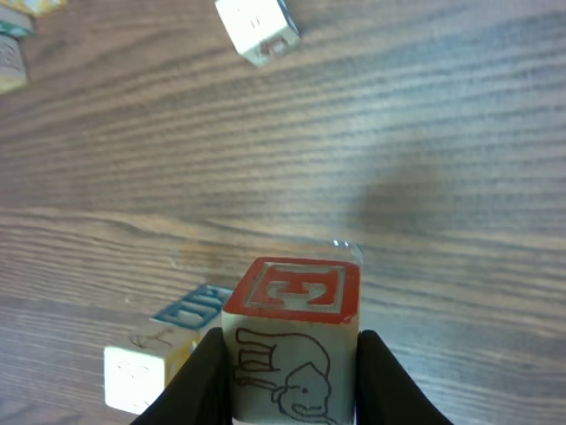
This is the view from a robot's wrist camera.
From where this photo was taken, how far away is the surface at (221, 137)? Answer in mm.
Answer:
~241mm
How far back from the surface at (502, 265) is the surface at (171, 27) along the optical axis? Answer in mm.
Answer:
~42mm
For the surface at (107, 211) and the surface at (265, 188), which is farther from the camera?
Answer:
the surface at (107, 211)
Depth reading at the surface at (344, 47)? Answer in mm.
Answer:
~211mm
Distance of the surface at (142, 96) from the lens? Answer in mm.
Answer:
~254mm
